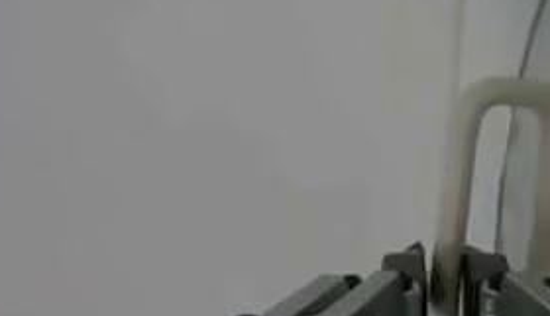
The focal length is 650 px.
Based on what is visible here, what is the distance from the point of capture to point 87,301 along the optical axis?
1.711ft

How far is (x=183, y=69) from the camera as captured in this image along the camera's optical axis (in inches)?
19.74

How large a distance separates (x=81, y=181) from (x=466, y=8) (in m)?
0.313

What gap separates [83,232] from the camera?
51.7cm

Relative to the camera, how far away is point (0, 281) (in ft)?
1.721

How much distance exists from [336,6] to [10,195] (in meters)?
0.273

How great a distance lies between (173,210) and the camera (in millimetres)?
511

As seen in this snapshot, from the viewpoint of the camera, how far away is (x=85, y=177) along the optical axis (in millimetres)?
514

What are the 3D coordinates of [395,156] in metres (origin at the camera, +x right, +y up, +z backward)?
(0.094, 0.001, -0.494)

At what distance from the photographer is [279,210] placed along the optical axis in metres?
0.505

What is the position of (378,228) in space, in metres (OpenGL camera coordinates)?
(0.081, -0.054, -0.501)

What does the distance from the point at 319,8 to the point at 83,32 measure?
172 millimetres

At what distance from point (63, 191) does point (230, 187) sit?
0.119 meters

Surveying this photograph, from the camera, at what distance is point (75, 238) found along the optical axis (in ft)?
1.700

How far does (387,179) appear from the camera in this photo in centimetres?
49.6

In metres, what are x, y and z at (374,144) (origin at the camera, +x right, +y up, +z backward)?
(0.077, 0.011, -0.495)

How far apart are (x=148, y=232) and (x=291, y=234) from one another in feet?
0.343

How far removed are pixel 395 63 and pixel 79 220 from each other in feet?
0.852
